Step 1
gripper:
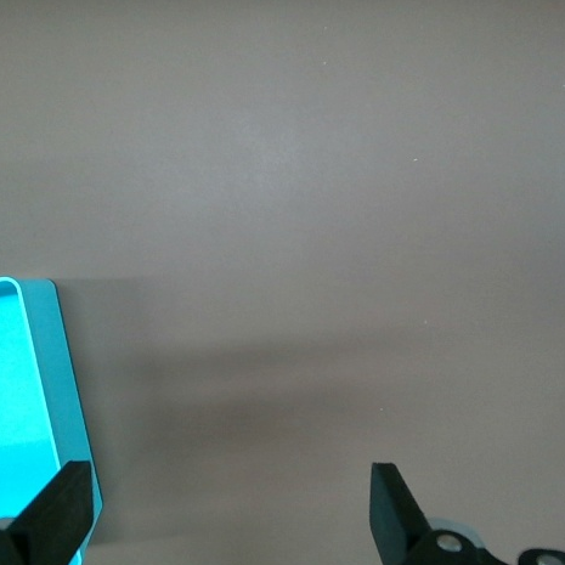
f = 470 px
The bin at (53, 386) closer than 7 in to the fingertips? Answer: No
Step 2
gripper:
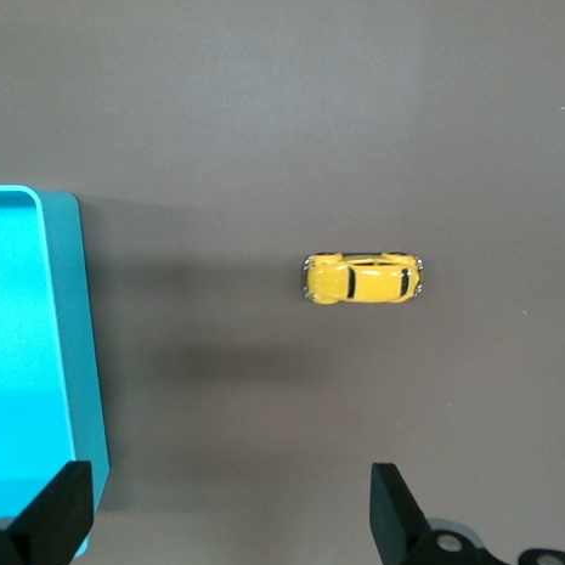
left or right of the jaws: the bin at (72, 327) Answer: Left
